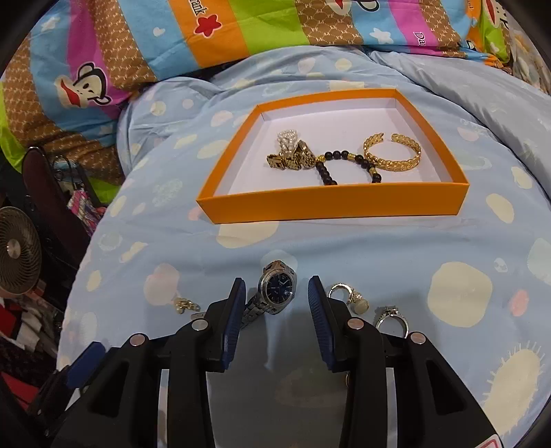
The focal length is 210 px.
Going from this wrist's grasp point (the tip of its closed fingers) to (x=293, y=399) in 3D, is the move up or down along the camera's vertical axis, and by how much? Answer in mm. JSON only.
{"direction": "down", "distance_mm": 52}

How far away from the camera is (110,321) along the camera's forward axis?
15.3 centimetres

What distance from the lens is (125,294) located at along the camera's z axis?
168 millimetres

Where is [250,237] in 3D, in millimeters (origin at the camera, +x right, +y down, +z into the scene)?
(-20, 4, 161)

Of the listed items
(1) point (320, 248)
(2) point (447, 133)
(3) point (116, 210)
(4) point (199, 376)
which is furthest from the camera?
(3) point (116, 210)

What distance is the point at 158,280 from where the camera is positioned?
0.541ft

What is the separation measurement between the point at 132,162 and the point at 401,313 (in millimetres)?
651

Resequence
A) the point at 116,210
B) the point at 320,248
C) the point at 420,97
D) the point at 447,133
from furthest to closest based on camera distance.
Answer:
the point at 116,210 → the point at 420,97 → the point at 447,133 → the point at 320,248

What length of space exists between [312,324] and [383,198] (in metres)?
0.089

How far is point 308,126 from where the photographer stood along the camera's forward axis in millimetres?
245

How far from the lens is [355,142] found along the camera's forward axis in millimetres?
201

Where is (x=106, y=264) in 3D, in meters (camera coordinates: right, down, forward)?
(-0.220, 0.042, 0.209)

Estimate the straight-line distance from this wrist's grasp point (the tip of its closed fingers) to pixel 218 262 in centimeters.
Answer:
5.5

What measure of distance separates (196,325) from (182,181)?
229mm

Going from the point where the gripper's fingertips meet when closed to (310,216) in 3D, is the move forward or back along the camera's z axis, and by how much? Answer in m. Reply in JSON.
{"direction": "forward", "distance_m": 0.022}

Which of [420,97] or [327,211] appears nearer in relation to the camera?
[327,211]

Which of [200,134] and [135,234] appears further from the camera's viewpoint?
[200,134]

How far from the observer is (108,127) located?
0.462 meters

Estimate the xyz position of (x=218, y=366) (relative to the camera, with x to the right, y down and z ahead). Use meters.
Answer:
(-0.020, 0.047, 0.062)

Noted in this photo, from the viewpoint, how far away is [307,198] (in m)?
0.138

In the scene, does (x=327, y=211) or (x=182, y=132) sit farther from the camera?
(x=182, y=132)

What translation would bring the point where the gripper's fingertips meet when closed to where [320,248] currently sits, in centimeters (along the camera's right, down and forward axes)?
(2.7, -2.6, 0.6)

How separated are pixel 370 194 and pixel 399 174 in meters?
0.063

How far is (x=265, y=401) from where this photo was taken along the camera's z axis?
0.090 metres

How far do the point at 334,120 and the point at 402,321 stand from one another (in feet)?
0.793

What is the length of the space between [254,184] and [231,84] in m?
0.403

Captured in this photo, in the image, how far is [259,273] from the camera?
14.1 cm
